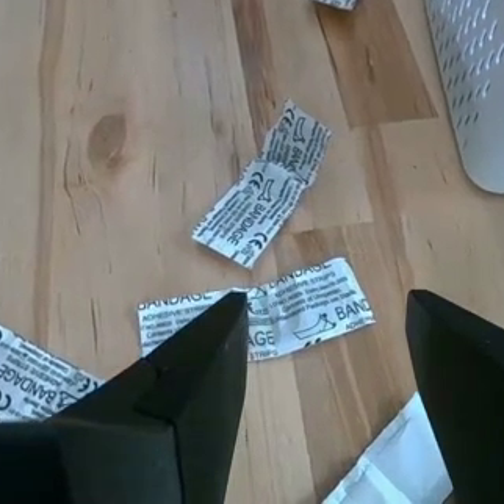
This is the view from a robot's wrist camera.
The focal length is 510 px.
**Guess how far the scattered bandage packets at pixel (x=265, y=191) is from the lens.**
21.6 cm

**What lateral offset do the fingertips have to make up to be aligned with the scattered bandage packets at pixel (x=265, y=191)?**
left 2.0 cm

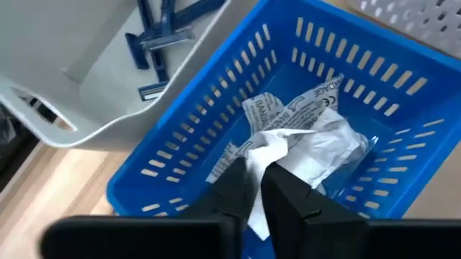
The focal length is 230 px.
**Guess how far the blue tray at pixel (x=217, y=140) is from the lens.**
17.2 cm

**What lateral offset do the fingertips have to make up to be aligned with the blue tray at pixel (x=217, y=140)?**
left 2.1 cm

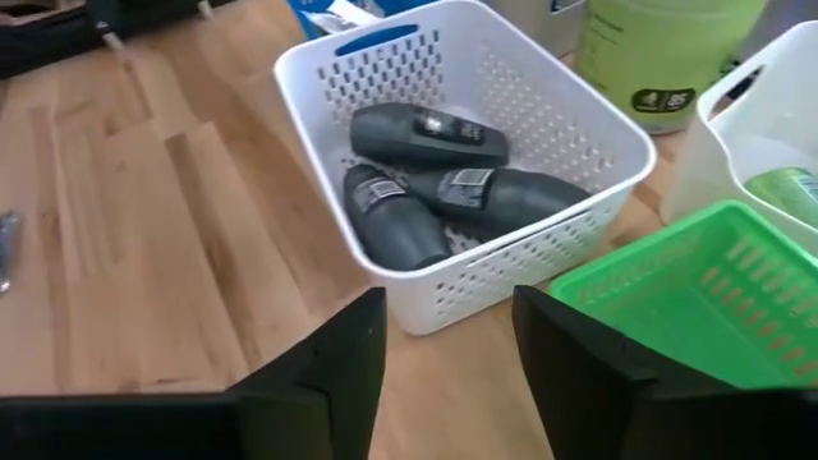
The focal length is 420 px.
**Guess how far the green tray at pixel (x=716, y=300) is from the lens.**
22.6 cm

**What lateral offset do the fingertips have to make up to be aligned with the green tray at pixel (x=716, y=300)?**
right 15.4 cm

